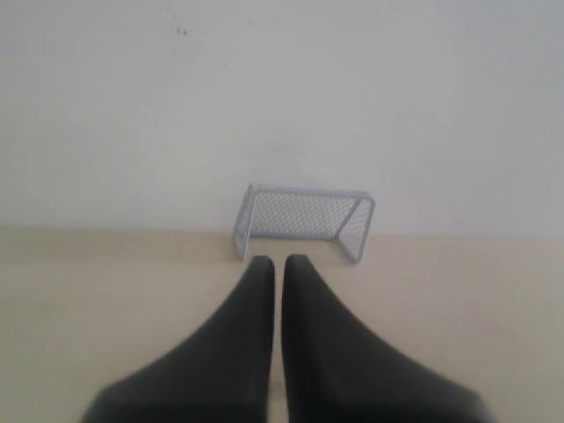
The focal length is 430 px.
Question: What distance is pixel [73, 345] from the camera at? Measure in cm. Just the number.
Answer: 44

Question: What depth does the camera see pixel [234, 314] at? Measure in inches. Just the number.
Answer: 3

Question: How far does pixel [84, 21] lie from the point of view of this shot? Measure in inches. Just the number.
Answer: 22

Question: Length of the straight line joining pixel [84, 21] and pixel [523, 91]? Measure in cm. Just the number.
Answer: 71

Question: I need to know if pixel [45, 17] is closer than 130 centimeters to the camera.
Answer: Yes.

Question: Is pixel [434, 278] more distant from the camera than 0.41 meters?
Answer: Yes.

